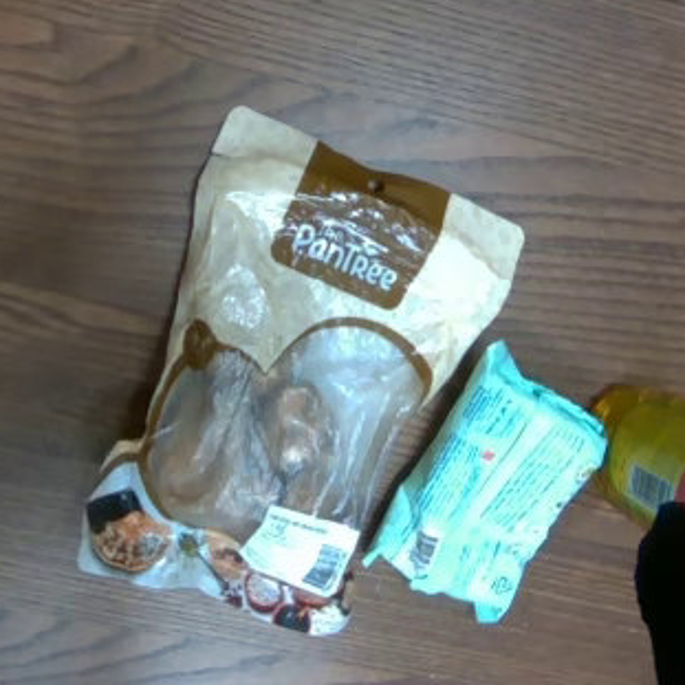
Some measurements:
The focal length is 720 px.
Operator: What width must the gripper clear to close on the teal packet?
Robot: 7.1 cm
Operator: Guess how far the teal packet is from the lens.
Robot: 33.6 cm
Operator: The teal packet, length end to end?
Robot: 11.5 cm
